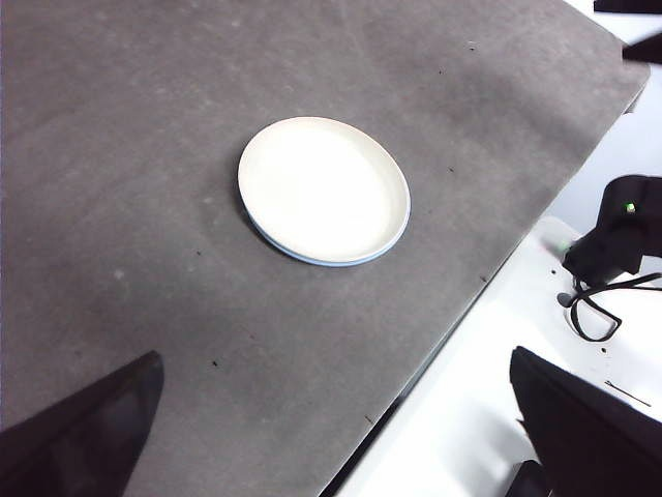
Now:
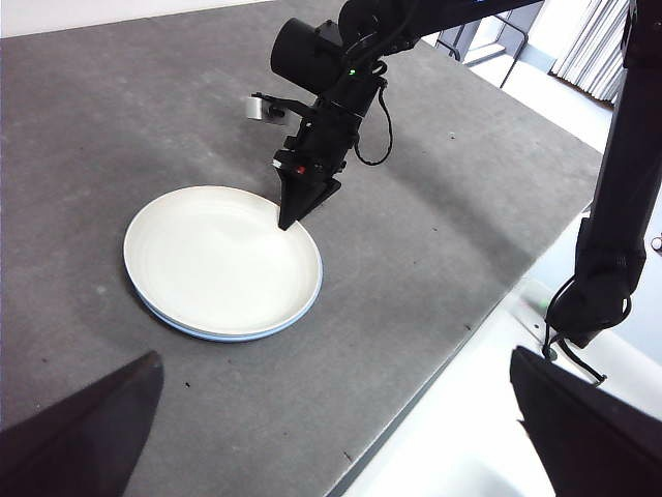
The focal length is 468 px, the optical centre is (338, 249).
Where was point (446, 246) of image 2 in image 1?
[462, 189]
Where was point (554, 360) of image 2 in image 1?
[568, 310]
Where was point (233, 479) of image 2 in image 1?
[266, 451]
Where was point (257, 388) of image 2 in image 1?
[280, 362]
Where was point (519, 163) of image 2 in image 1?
[545, 74]
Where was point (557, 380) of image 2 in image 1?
on the gripper
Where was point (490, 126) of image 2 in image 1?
[515, 29]
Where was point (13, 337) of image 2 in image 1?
[45, 333]
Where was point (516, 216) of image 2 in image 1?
[539, 144]
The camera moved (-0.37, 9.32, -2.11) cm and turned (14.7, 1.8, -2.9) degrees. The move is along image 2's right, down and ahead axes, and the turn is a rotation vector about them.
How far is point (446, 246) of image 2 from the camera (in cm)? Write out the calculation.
Match in image 1: (462, 189)
Lens distortion: small
Without the rotation = (462, 189) rotated by (-14.7, -1.8, 2.9) degrees = (446, 316)
Disparity in y = 316 - 246 = 70 px
Pixels from centre = 316 - 249 = 67 px
Depth = (focal length × move down - pixels from centre × move ahead) / disparity = (468 × 9.32 - 67 × (-2.11)) / 70 = (4361.76 - (-141.37)) / 70 = 4503.13 / 70 = 64.3 cm
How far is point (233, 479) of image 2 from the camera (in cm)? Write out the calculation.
Match in image 1: (266, 451)
Lens distortion: small
Without the rotation = (266, 451) rotated by (-14.7, -1.8, 2.9) degrees = (222, 612)
Disparity in y = 612 - 479 = 133 px
Pixels from centre = 612 - 249 = 363 px
Depth = (focal length × move down - pixels from centre × move ahead) / disparity = (468 × 9.32 - 363 × (-2.11)) / 133 = (4361.76 - (-765.93)) / 133 = 5127.69 / 133 = 38.6 cm
